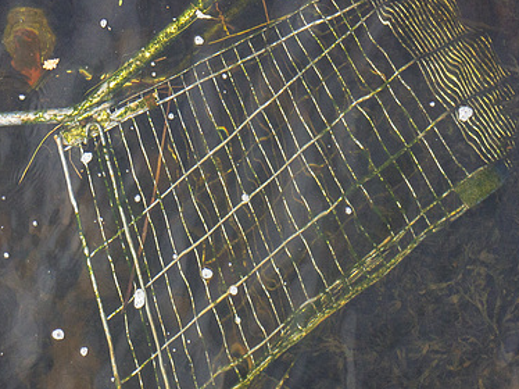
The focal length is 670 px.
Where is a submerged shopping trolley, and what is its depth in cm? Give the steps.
Position in the image: (271, 186)
Edge pixels: (104, 320), (466, 28)
Size in pixels = √((466 − 104)² + (320 − 28)²) = 465 px
Real size ≈ 84.5 cm
Depth = focal length × real size / size in pixels = 670 × 84.5 / 465 = 121.8 cm
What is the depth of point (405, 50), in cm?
120.6
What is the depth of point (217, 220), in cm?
121.7
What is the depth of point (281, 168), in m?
1.217
